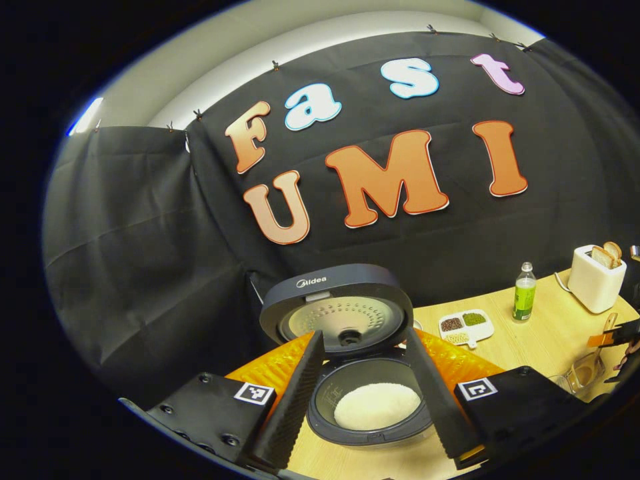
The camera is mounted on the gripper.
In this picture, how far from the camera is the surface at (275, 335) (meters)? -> 0.314 m
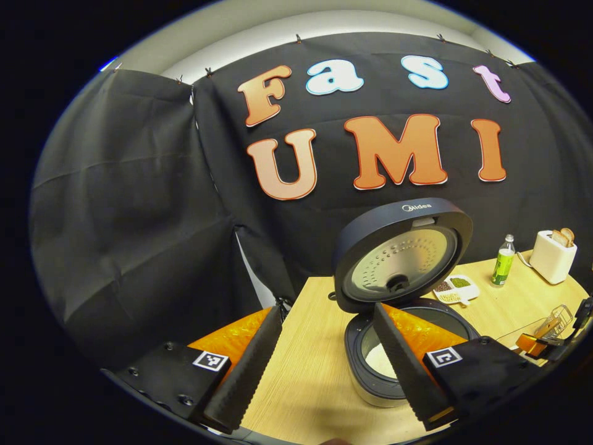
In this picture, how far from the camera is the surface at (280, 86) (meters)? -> 0.701 m
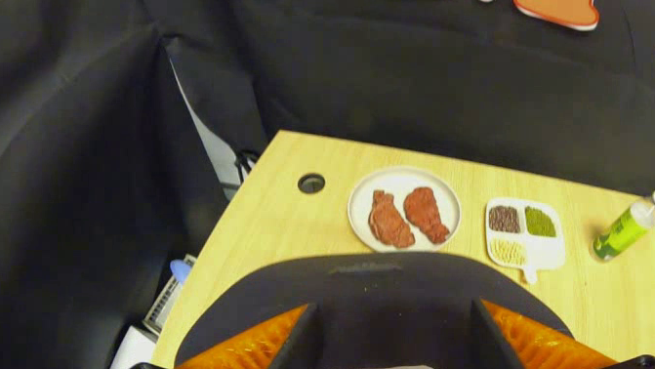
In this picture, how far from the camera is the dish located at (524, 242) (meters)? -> 0.482 m
